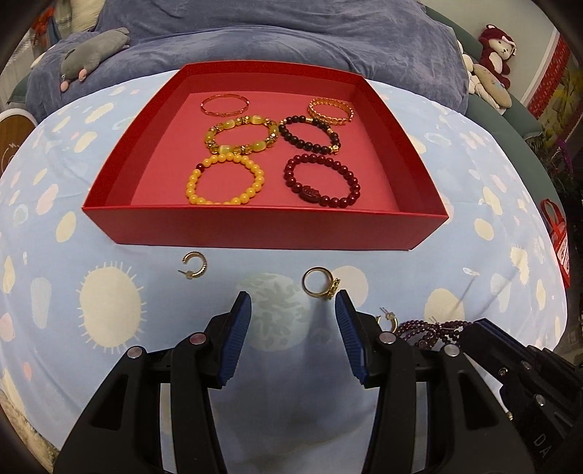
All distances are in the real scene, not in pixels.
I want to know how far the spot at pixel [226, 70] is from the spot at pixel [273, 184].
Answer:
19.3 centimeters
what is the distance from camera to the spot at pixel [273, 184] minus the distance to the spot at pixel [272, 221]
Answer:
6.1 centimeters
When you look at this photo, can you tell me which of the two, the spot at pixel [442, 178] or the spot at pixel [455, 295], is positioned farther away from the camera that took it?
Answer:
the spot at pixel [442, 178]
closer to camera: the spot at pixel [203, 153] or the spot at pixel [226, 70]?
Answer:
the spot at pixel [203, 153]
